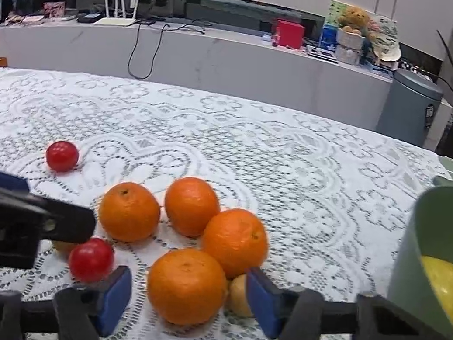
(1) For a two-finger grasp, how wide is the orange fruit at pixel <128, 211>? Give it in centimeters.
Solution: Approx. 4 cm.
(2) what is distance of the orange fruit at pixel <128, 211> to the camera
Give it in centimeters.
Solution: Approx. 22 cm.
